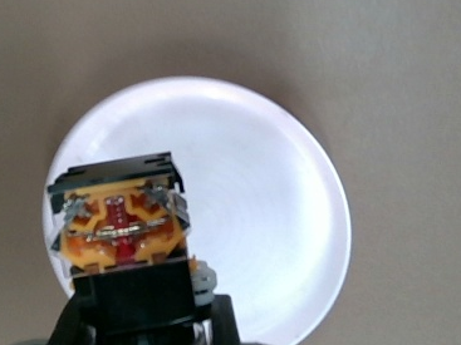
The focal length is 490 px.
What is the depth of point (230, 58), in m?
0.281
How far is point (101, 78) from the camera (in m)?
0.297
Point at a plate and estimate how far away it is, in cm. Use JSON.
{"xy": [264, 191], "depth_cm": 28.5}
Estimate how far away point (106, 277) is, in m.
0.126
